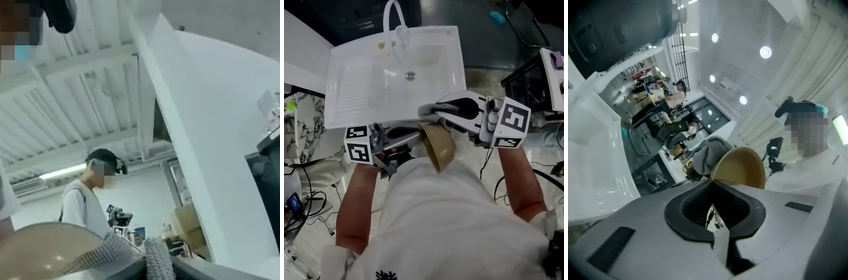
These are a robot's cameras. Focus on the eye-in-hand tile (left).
Q: Estimate how far from the lens pixel (129, 199) is.
(A) 5.2 m (B) 2.2 m (C) 3.4 m
A: C
Q: Of the two, pixel (159, 163) and pixel (218, 237), which one is farther back?
(A) pixel (218, 237) (B) pixel (159, 163)
A: B
Q: What's the camera's distance to pixel (141, 116)?
(A) 2.6 m (B) 1.5 m
A: A
Q: What depth would a depth sensor at the camera report for pixel (100, 144)?
(A) 0.7 m (B) 1.5 m (C) 0.4 m (D) 3.1 m
A: D
